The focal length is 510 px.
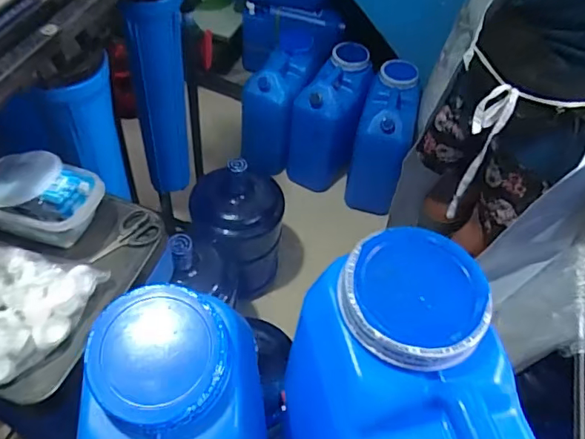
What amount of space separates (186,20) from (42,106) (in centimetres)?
45.8

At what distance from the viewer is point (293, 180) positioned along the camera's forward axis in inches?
72.41

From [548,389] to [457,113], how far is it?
2.019ft

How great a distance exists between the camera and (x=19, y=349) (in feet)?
1.968

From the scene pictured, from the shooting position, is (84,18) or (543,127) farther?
(543,127)

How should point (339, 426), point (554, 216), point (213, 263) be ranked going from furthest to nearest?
point (213, 263) → point (554, 216) → point (339, 426)

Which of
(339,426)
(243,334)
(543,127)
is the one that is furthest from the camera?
(543,127)

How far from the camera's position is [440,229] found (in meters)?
1.321

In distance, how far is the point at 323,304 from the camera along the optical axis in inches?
18.05

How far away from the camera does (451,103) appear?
107.1 cm

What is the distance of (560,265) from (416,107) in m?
0.758

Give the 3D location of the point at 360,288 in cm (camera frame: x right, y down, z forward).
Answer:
(5.6, 5.7, 42.2)

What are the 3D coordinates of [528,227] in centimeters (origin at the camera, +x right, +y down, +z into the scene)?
(47.1, 1.6, 105.2)

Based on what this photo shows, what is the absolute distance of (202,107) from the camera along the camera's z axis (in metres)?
2.169

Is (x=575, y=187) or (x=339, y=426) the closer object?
(x=339, y=426)

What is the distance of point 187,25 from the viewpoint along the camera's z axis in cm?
102.5

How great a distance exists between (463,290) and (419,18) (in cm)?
148.8

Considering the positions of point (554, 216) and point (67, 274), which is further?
point (554, 216)

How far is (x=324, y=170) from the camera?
1.755 m

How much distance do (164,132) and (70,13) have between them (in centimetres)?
41.5

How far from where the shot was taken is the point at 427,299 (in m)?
0.421

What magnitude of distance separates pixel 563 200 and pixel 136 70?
0.825m

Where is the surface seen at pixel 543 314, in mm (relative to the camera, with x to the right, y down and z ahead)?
(521, 197, 1093)
